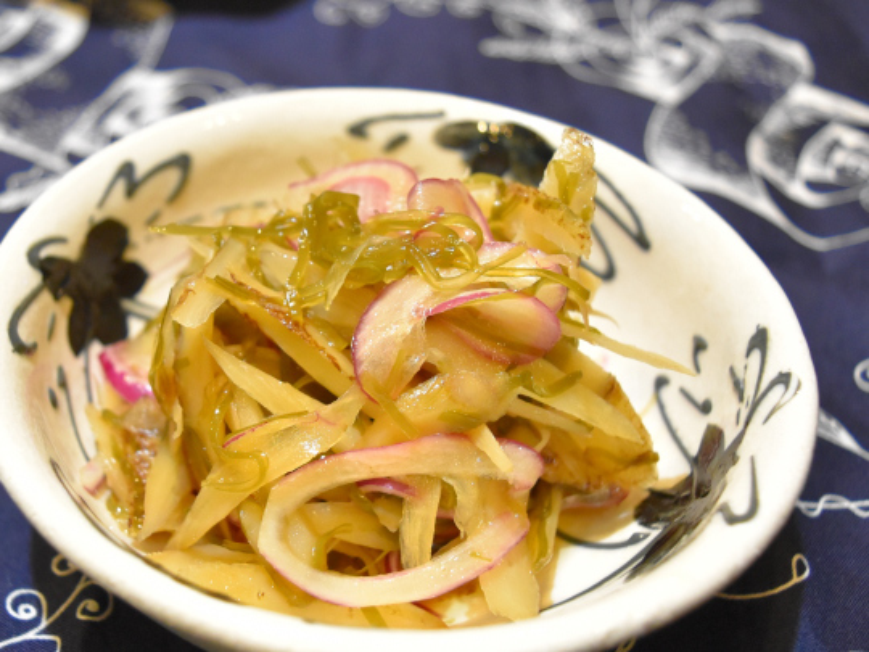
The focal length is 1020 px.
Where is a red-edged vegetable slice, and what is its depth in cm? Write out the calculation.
Position in the image: (398, 464)
Endpoints: (259, 548), (536, 480)
Span in the image = √((536 − 259)² + (548 − 480)²) = 285 px
Actual span ≈ 4.2 cm
Depth = focal length × actual span / span in the image = 1020 × 4.2 / 285 = 15.0 cm
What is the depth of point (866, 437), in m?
0.200
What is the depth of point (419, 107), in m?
0.215
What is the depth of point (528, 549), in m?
0.161
